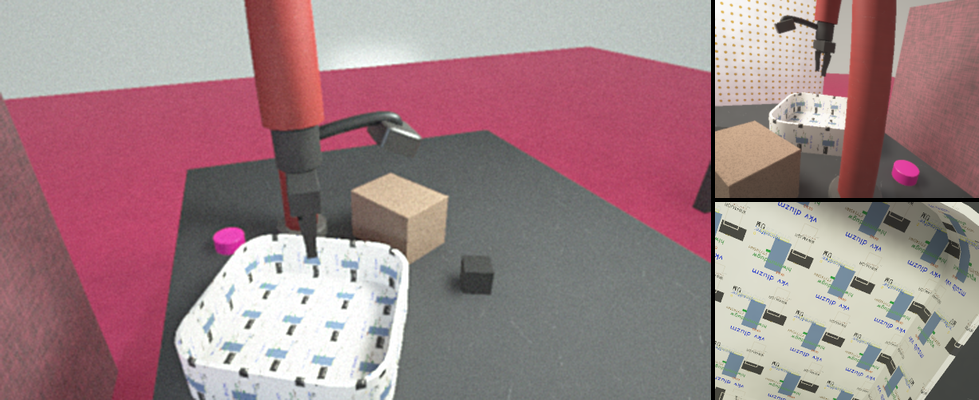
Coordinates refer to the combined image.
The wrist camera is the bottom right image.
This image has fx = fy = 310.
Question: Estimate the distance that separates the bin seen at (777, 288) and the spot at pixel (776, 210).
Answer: ~6.7 cm

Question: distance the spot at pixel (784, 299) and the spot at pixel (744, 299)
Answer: ~3.6 cm

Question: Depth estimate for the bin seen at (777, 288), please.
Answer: ~26.8 cm

